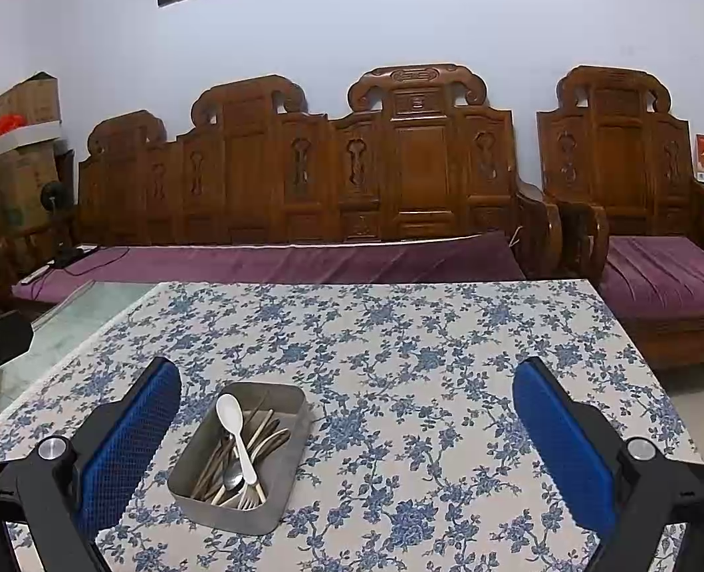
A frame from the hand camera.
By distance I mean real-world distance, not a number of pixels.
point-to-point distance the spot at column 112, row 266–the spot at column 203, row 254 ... 16.9 inches
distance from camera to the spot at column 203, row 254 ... 60.7 inches
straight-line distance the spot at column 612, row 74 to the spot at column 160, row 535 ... 71.9 inches
